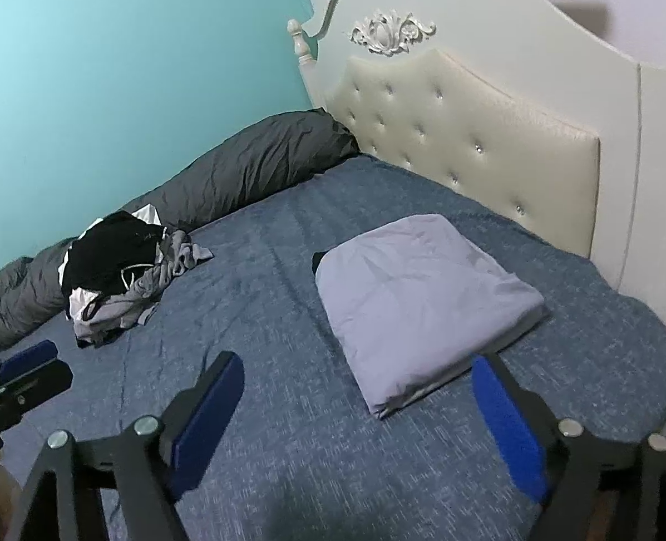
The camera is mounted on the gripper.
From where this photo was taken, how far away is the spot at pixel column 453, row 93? 0.551 m
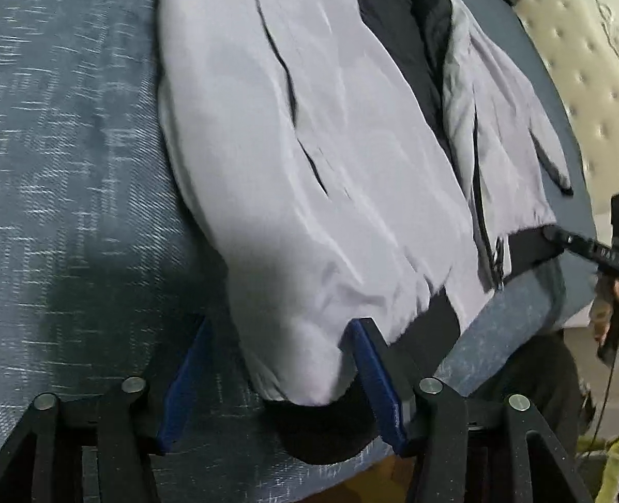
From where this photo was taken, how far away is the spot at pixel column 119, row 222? 0.107 m
